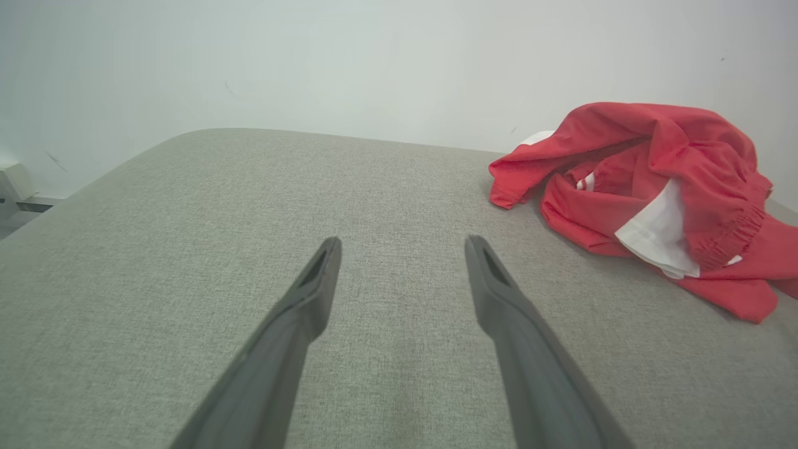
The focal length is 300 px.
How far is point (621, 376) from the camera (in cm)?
19.4
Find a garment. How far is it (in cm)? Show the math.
Position in the image: (654, 193)
Edges: (632, 256), (698, 108)
Apparent span = sqrt((698 - 632)^2 + (256 - 108)^2) = 162 px
Real span: about 12.9 cm
Distance = focal length * real span / apparent span = 300 * 12.9 / 162 = 23.9 cm
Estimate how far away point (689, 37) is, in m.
0.547
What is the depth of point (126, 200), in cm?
28.7
